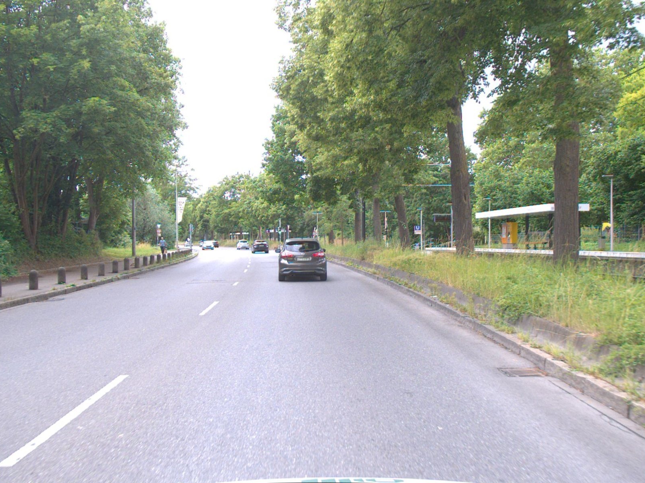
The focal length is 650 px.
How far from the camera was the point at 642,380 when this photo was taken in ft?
19.3

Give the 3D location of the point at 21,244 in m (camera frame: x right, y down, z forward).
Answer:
(-13.03, 0.13, 28.10)

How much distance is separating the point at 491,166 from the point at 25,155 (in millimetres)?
45188

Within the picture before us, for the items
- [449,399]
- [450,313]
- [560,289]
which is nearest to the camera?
[449,399]

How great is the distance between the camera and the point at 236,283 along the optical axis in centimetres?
2288

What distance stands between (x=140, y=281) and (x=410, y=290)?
12.8 meters

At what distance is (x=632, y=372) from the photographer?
6638mm

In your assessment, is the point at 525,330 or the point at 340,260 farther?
the point at 340,260

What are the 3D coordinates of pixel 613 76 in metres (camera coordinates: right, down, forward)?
(4.89, -2.65, 10.96)

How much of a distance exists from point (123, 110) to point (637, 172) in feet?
102

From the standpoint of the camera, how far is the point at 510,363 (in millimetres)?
8309

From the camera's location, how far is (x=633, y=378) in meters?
6.32

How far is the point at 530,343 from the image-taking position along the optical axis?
883 centimetres

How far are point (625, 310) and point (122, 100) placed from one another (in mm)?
23479

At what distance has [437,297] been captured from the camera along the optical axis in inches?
609

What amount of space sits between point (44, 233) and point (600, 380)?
3049 centimetres

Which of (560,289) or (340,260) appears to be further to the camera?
(340,260)

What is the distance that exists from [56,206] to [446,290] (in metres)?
26.5

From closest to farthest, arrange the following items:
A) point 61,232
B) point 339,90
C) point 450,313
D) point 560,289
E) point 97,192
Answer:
point 560,289 < point 339,90 < point 450,313 < point 61,232 < point 97,192

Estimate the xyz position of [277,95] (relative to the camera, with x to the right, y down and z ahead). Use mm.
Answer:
(-1395, -4338, 20209)

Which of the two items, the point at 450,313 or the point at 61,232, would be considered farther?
the point at 61,232

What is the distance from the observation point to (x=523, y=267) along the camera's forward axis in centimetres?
1191

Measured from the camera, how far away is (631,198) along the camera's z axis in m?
42.1
